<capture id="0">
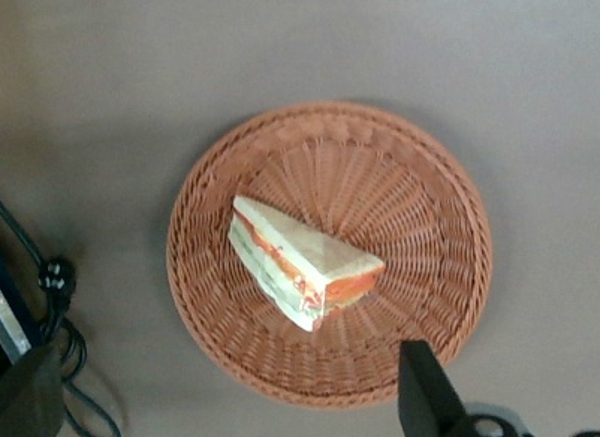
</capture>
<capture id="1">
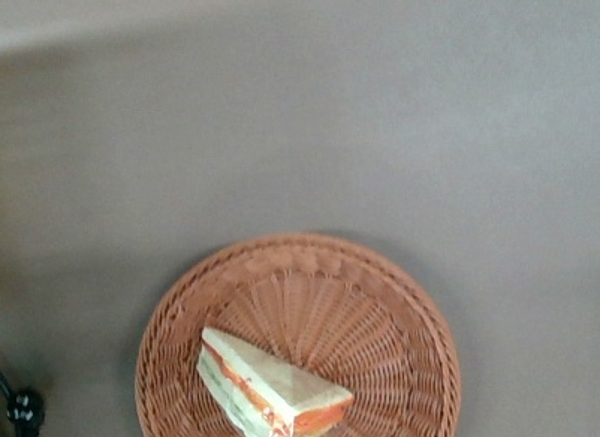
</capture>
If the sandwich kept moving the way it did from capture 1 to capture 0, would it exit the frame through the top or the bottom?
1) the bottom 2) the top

2

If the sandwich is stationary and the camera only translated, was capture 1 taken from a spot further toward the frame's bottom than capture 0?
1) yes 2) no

2

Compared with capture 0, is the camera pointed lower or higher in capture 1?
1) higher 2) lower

1

